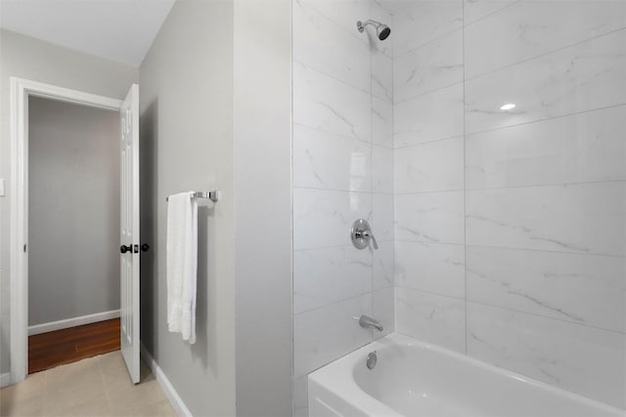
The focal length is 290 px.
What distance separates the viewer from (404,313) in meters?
1.83

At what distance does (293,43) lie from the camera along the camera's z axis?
137 cm

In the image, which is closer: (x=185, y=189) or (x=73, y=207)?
(x=185, y=189)

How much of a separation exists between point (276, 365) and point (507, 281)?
1.17 meters

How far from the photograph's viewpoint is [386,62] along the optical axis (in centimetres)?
185

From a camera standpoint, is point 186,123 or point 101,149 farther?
point 101,149

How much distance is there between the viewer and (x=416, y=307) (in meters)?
1.78

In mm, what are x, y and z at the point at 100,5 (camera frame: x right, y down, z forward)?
(-1343, -1284, 1840)

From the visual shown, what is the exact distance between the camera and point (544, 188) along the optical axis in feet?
4.28

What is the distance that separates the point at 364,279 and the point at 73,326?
326cm

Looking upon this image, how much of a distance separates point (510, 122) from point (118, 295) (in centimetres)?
400

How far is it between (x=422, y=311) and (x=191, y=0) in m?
2.23

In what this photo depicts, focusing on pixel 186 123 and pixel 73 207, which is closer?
pixel 186 123

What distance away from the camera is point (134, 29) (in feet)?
6.82

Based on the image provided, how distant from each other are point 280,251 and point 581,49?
153cm

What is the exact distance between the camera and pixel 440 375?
160 cm

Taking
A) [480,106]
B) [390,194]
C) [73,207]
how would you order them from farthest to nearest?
[73,207]
[390,194]
[480,106]

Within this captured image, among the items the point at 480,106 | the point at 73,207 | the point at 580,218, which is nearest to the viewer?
the point at 580,218

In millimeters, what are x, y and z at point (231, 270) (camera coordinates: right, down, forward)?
(-335, 252, 1194)

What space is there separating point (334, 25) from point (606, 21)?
1.14m

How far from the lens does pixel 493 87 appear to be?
4.78ft

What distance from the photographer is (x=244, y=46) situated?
47.6 inches

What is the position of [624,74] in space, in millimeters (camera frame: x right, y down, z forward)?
(1192, -513, 1115)
